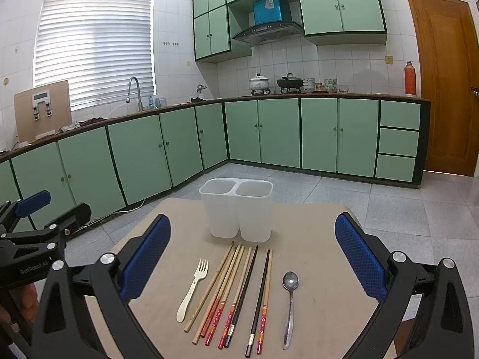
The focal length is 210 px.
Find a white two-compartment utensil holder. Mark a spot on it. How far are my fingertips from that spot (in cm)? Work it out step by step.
Where the fingertips would meet: at (254, 212), depth ≈ 12.9 cm
White two-compartment utensil holder: at (236, 205), depth ≈ 40.4 cm
Ahead = object depth − fingertip depth = 40.4 − 12.9 = 27.5 cm
Right of the fingertips ≈ -3.3 cm
Down from the fingertips ≈ 6.3 cm
Distance = √(ahead² + right² + down²) = √(27.5² + (-3.3)² + 6.3²) = 28.4 cm
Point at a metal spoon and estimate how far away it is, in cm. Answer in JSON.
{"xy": [290, 281], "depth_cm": 30.6}
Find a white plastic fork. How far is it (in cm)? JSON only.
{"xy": [201, 271], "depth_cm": 34.7}
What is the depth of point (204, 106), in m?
2.129
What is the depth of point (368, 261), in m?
0.074
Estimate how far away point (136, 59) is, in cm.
185.8
